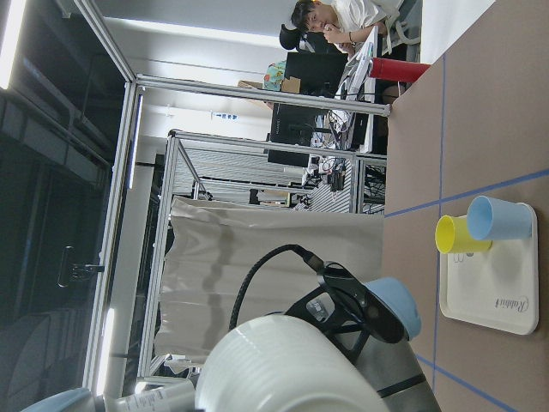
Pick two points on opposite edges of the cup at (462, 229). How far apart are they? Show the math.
Physical size: about 6.8 cm
Edges: (462, 217), (463, 252)
Apparent size = sqrt((463 - 462)^2 + (252 - 217)^2) = 35 px
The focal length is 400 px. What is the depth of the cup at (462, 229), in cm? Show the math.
Distance from the camera = focal length * physical size / apparent size = 400 * 6.8 / 35 = 77.7 cm
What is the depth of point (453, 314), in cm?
87.7
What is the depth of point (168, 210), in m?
1.94
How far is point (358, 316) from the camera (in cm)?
37.1
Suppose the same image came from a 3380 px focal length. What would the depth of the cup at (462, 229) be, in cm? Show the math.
Distance from the camera = focal length * physical size / apparent size = 3380 * 6.8 / 35 = 656.7 cm
